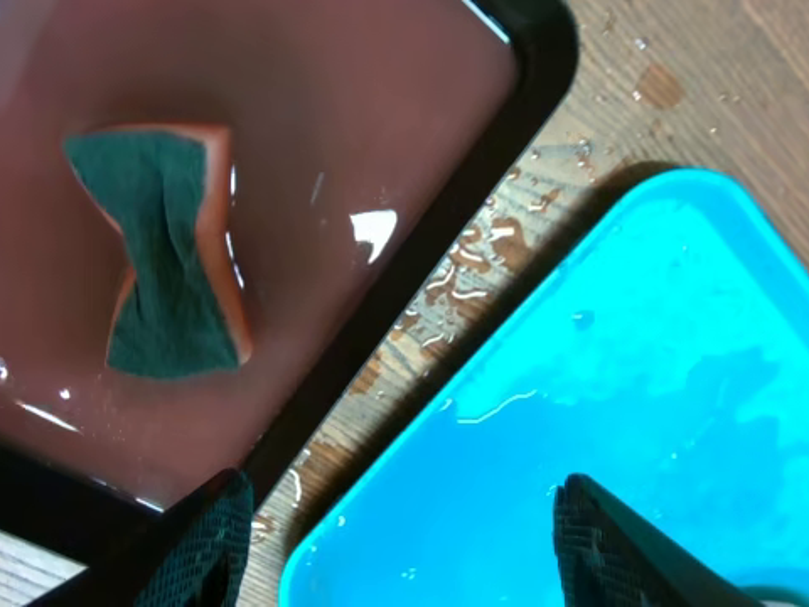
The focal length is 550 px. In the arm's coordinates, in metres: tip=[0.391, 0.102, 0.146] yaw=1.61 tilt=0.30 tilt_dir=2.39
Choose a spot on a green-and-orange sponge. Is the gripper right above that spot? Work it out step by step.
Green-and-orange sponge: at (169, 253)
Where the gripper would land: (329, 300)
Offset right in the picture ≈ -0.058 m
Offset up in the picture ≈ 0.026 m
Picture right, in the arm's axes = (cos(yaw), sin(yaw)) = (cos(1.61), sin(1.61)) = (-0.039, 0.999)
Picture up, in the arm's axes = (-sin(yaw), cos(yaw)) = (-0.999, -0.039)
Move = offset right * picture right + offset up * picture up = -0.058 * (-0.039, 0.999) + 0.026 * (-0.999, -0.039) = (-0.024, -0.059) m
New position = tip + move = (0.391, 0.102) + (-0.024, -0.059) = (0.367, 0.043) m
Distance to move = sqrt((-0.024)^2 + (-0.059)^2) = 0.064 m
Lined up (within 0.02 m)? 0.064 >= 0.02, so no
